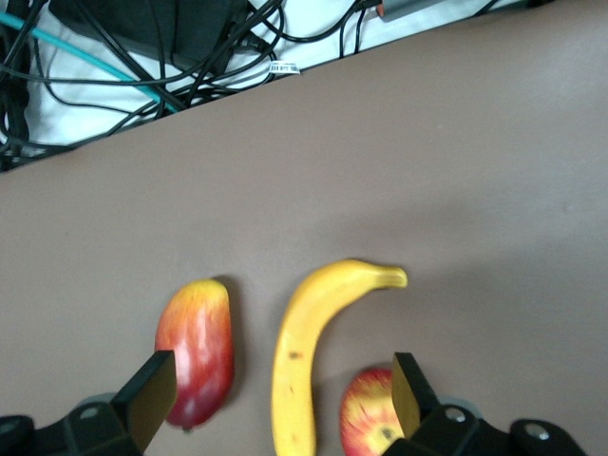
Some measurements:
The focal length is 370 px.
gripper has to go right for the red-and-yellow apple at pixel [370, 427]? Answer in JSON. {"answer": true}
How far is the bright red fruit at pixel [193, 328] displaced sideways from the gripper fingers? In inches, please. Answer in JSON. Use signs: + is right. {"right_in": -3.1}
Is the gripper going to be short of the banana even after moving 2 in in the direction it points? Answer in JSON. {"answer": true}
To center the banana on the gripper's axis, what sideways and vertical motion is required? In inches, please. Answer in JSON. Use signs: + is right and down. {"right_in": 1.5, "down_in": -0.4}
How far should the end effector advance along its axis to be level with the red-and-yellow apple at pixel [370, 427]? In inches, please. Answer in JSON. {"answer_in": 3.3}
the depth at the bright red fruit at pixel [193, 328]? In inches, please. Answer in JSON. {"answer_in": 11.4}
